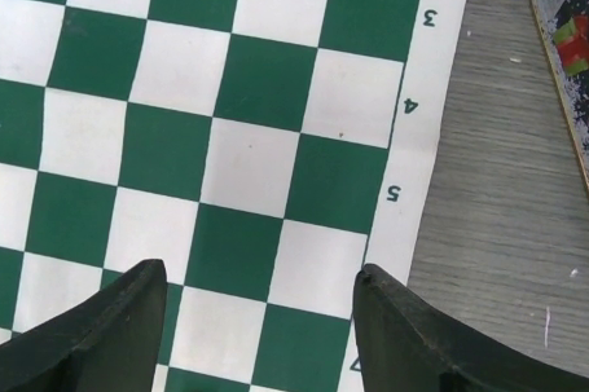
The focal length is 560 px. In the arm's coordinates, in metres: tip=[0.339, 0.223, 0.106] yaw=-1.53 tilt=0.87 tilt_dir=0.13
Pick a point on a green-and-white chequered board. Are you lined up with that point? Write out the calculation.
Green-and-white chequered board: pixel (183, 52)
Going straight down, the gripper lands at: (279, 249)
Error right in the image: about -0.041 m
Error up in the image: about 0.083 m
Image right, in the arm's axes = (cos(yaw), sin(yaw)) = (cos(-1.53), sin(-1.53)) = (0.041, -0.999)
Image up, in the arm's axes = (-sin(yaw), cos(yaw)) = (0.999, 0.041)
Move = error right * image right + error up * image up = -0.041 * (0.041, -0.999) + 0.083 * (0.999, 0.041) = (0.081, 0.044) m
Goal = tip + move = (0.339, 0.223) + (0.081, 0.044) = (0.420, 0.267) m
Distance to move = sqrt(0.081^2 + 0.044^2) = 0.092 m
Lined up (within 0.02 m)? 0.092 >= 0.02, so no
